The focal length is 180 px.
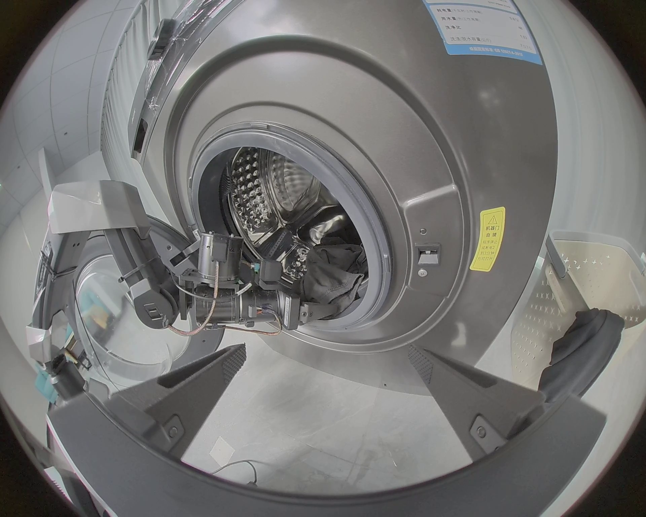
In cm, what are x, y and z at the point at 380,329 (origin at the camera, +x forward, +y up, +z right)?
(24.0, -10.4, 8.4)

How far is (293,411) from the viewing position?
0.424 m

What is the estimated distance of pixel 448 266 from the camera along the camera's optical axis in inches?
5.20

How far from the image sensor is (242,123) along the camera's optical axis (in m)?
0.126

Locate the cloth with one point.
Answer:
[333,279]

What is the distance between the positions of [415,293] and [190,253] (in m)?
0.388

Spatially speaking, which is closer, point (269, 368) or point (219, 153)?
point (219, 153)

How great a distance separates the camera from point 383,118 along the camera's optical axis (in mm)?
91

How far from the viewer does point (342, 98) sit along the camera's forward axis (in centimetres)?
9.2

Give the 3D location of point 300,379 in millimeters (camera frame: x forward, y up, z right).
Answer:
(508, -401, -76)

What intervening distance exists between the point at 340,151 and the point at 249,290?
197 mm

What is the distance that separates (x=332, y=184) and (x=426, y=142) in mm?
73

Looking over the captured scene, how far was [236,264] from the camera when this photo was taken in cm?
20.5

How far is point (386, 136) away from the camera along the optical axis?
0.098m

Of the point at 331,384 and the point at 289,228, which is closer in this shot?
the point at 331,384

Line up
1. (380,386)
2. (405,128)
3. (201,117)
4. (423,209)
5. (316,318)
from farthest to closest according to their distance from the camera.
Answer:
(380,386), (316,318), (201,117), (423,209), (405,128)

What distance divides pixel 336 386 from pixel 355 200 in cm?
54.1

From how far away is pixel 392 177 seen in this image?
0.115m
